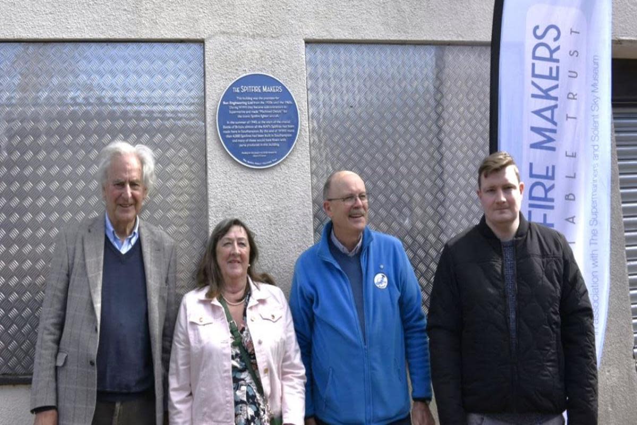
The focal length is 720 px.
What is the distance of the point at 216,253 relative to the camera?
4.21 m

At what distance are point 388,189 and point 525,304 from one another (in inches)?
69.4

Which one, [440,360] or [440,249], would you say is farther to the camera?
[440,249]

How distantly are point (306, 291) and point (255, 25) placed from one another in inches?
75.4

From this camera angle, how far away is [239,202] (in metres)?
4.79

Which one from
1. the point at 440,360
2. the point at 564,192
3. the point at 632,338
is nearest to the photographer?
the point at 440,360

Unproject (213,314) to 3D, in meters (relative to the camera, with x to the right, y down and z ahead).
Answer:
(-0.58, 0.56, 3.94)

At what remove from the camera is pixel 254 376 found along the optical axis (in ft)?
12.7

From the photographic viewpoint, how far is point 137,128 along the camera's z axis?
476 cm

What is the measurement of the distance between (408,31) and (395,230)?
1.42 metres

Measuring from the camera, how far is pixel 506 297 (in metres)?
3.54

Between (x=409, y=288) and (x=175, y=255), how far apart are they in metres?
1.37

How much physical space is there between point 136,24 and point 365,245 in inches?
84.4

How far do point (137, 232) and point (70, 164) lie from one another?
3.11ft

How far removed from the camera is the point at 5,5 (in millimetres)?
4641

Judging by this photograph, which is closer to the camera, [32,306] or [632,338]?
[32,306]

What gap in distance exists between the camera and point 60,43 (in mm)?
4727

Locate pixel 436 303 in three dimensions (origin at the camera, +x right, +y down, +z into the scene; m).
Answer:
(0.61, 0.46, 3.70)

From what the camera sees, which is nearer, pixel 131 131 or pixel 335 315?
pixel 335 315

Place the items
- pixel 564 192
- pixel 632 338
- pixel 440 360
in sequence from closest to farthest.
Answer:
1. pixel 440 360
2. pixel 564 192
3. pixel 632 338

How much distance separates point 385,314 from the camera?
402 centimetres

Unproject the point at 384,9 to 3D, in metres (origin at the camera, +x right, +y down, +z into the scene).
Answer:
(0.46, -1.44, 5.10)

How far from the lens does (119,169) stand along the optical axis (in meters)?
3.95
